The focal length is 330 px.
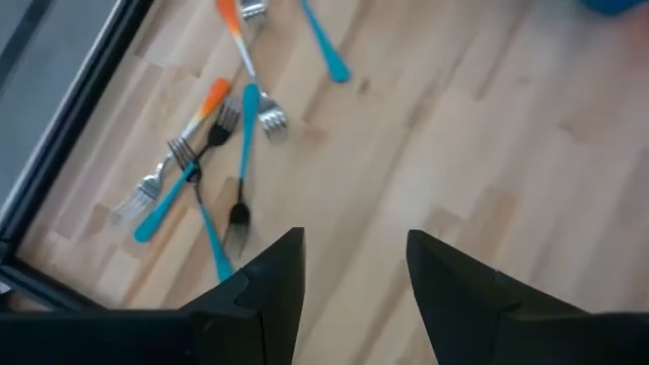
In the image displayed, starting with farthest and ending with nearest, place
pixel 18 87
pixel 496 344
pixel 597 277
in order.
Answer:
pixel 18 87, pixel 597 277, pixel 496 344

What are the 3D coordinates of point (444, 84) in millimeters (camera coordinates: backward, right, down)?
(-374, 134, -115)

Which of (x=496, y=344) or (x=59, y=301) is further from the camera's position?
(x=59, y=301)

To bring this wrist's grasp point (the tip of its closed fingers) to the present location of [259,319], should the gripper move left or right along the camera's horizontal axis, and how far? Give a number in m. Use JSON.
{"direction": "left", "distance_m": 0.022}

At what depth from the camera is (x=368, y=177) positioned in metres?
0.37

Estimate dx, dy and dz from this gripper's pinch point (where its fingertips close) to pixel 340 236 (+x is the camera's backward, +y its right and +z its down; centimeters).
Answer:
(-26.2, 0.5, 3.9)

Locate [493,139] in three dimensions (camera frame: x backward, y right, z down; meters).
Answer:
(-0.368, 0.187, -0.052)

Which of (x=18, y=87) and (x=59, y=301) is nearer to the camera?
(x=59, y=301)

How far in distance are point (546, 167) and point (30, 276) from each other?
0.60m

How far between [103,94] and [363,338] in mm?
418

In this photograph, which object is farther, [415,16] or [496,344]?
[415,16]

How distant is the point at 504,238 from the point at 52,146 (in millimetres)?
528

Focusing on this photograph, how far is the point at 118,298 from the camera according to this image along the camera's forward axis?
381 mm

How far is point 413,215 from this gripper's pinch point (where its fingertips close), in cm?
27.3

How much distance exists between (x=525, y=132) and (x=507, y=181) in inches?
2.37

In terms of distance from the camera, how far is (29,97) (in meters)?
0.39

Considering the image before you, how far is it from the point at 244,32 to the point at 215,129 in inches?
4.74

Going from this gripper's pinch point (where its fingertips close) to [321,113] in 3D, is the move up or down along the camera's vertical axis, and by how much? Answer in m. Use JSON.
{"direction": "up", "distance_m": 0.103}

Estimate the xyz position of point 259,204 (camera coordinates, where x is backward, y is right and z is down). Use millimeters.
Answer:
(-378, -78, 22)

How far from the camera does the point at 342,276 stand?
36.9cm

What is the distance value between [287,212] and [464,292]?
315 millimetres

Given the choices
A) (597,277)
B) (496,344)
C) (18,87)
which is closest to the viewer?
(496,344)

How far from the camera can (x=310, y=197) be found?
1.230ft

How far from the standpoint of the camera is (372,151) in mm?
374

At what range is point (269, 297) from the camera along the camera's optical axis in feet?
0.21

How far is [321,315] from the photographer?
369 mm

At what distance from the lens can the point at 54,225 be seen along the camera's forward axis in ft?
1.27
